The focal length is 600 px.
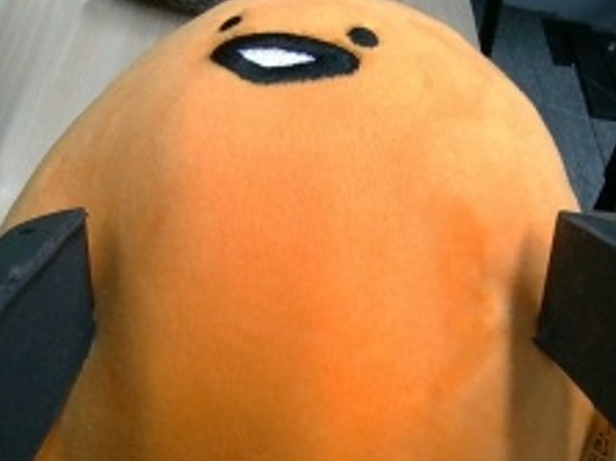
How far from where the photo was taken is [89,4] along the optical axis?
26.9cm

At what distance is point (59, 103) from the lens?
23.1 centimetres

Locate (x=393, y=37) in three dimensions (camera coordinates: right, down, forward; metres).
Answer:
(0.014, -0.032, 0.098)

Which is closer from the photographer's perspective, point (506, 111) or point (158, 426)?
point (158, 426)

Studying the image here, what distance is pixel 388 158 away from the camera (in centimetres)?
8.3

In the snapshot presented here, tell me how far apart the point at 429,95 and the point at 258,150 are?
0.109 feet

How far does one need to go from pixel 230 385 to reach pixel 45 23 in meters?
0.242

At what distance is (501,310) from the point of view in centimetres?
8.5

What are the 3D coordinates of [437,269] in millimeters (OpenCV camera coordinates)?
(17, 5, 81)

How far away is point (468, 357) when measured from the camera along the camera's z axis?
0.081 metres

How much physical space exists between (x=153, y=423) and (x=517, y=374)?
0.162ft

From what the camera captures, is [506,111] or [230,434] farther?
[506,111]

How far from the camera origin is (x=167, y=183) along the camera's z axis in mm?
80

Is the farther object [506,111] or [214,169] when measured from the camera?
[506,111]

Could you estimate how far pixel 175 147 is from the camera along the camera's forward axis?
82 mm

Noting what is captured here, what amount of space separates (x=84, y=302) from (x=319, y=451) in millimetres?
37

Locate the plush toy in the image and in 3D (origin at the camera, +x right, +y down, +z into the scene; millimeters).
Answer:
(302, 288), at (-1, 7, 74)

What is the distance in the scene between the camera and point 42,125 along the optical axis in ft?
0.733
